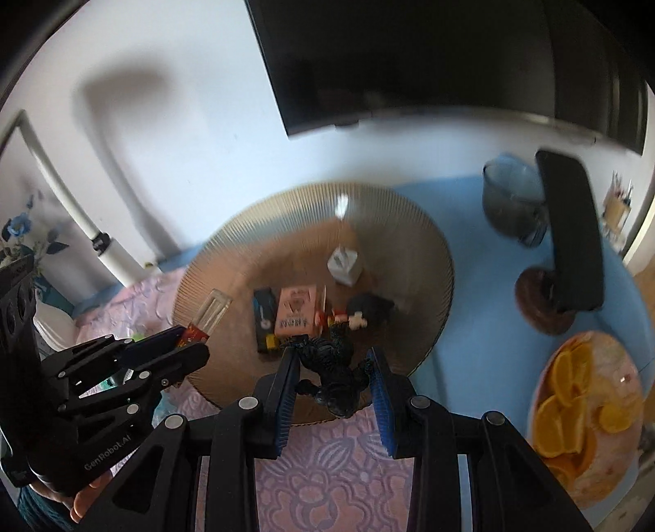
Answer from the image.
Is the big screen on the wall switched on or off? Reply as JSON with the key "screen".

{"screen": "off"}

Which would the camera see as farther away: the small dark knobbly figurine at pixel x=334, y=375 or point x=445, y=222?

Point x=445, y=222

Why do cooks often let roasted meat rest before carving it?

So it keeps its juices

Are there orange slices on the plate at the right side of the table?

Yes, there are orange slices on that plate.

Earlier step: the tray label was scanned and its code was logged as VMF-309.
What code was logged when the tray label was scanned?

VMF-309

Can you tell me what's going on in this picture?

Black grippers reach over a wide ribbed bowl of small items on a blue table, with a plate of orange slices to the right and a dark screen on the wall behind.

